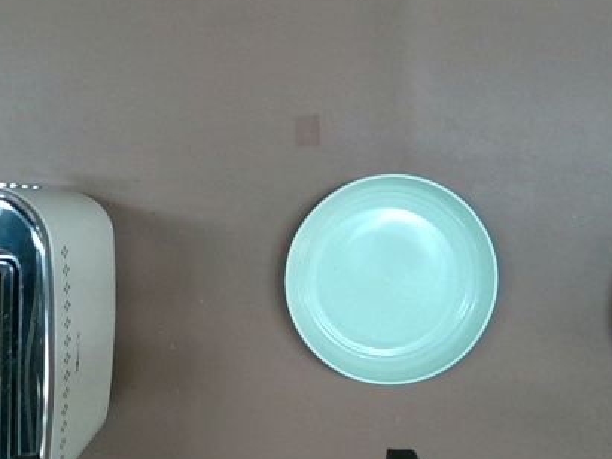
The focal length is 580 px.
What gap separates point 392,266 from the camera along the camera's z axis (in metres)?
0.566

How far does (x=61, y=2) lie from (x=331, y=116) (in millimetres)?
284

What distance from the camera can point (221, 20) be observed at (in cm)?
55.5

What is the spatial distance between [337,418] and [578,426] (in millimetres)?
240

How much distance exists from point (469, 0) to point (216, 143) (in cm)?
27.7

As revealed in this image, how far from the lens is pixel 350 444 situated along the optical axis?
0.577 m

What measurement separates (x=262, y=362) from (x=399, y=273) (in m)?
0.160

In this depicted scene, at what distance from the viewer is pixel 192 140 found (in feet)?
1.829

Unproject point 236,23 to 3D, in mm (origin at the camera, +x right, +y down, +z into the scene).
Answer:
(-68, -198, 556)

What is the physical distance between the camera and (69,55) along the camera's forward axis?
547 mm

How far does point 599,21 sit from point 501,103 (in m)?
0.120

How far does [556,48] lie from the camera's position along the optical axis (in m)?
0.576

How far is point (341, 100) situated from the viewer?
1.854ft

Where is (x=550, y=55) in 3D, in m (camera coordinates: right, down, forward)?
(0.232, -0.166, 0.576)

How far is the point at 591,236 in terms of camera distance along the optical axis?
585 millimetres

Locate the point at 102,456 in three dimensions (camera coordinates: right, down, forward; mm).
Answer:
(-207, 231, 562)

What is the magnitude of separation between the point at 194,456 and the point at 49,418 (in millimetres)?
217

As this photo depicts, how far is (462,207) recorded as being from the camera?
21.84 inches
